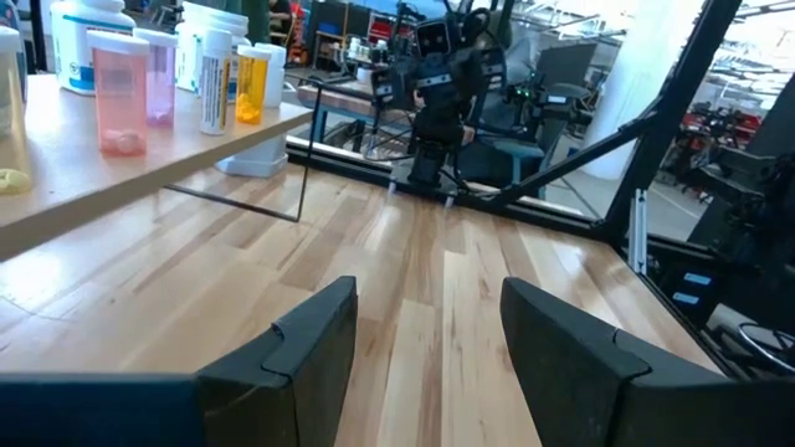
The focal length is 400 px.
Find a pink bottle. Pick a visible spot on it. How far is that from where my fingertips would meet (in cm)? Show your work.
Where the fingertips would meet: at (437, 297), depth ≈ 11.0 cm
Pink bottle: at (119, 50), depth ≈ 20.2 cm
Ahead = object depth - fingertip depth = 20.2 - 11.0 = 9.2 cm
Right of the fingertips ≈ -15.2 cm
Down from the fingertips ≈ -10.9 cm
Straight-line distance = sqrt(ahead^2 + right^2 + down^2) = sqrt(9.2^2 + (-15.2)^2 + (-10.9)^2) = 20.8 cm
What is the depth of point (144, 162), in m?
0.22
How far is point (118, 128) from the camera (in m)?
0.22
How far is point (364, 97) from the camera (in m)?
1.80
